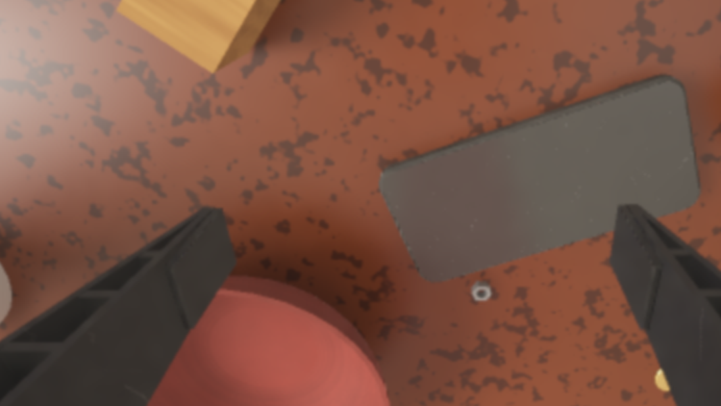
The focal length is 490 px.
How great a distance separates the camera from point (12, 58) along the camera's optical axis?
254mm

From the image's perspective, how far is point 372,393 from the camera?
0.969ft

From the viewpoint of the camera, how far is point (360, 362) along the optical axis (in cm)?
29.7

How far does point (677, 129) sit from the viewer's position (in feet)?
0.683

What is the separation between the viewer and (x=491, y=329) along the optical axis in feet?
0.965

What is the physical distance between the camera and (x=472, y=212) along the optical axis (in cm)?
24.7

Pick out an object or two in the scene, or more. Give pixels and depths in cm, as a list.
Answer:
- nut (477, 287): 27.4 cm
- bowl (264, 401): 34.1 cm
- phone (545, 179): 23.2 cm

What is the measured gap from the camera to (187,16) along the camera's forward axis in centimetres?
19.1

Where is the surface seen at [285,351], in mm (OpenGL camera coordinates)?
(-41, -90, -319)

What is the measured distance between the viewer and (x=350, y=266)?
0.937 feet
